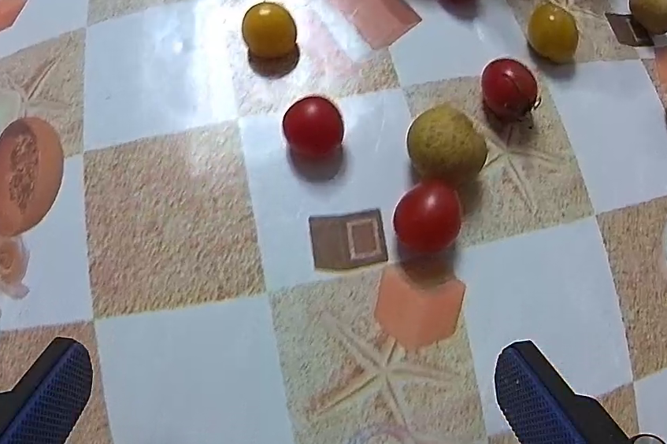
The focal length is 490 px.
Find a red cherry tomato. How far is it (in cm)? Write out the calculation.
Position in the image: (427, 213)
Edge pixels: (427, 180), (427, 252)
Size in pixels = 252 − 180 = 72 px
Actual size ≈ 2.3 cm
Depth = focal length × actual size ÷ size in pixels = 490 × 2.3 ÷ 72 = 15.7 cm
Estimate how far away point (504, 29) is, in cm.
18.7
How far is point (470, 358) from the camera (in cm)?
15.0
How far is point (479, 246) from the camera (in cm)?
16.1
